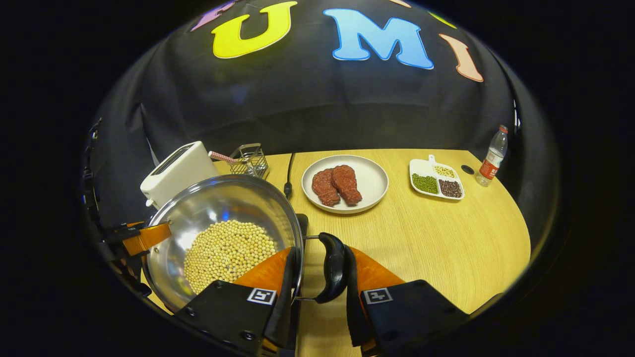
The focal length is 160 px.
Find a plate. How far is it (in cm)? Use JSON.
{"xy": [371, 176], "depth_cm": 40.1}
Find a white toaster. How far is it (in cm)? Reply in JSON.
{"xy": [186, 167], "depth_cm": 28.9}
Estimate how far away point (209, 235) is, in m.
0.193
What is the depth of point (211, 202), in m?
0.214
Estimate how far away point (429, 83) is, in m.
0.343
